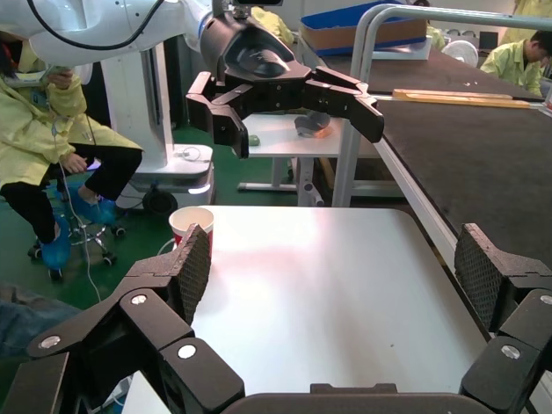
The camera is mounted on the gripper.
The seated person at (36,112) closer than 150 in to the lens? yep
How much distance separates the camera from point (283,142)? 57.2 in
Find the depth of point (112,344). 3.8 in
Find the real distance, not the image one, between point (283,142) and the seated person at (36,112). 39.8 in
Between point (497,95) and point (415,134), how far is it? 18.7 in
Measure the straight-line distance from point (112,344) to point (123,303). 0.4 in
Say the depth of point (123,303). 4.0 in
